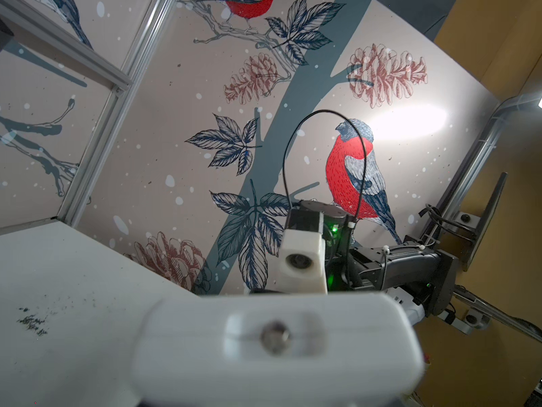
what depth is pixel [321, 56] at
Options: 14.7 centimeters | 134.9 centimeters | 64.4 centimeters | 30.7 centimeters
64.4 centimeters
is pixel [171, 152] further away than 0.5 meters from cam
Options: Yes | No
Yes
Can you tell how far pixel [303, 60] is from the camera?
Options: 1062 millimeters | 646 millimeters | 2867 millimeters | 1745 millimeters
646 millimeters
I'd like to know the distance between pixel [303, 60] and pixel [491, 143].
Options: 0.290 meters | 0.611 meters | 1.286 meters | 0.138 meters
0.611 meters
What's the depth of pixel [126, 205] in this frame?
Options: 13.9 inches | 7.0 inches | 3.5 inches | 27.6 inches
27.6 inches
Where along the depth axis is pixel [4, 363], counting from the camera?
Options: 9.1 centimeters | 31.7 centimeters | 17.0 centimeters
31.7 centimeters
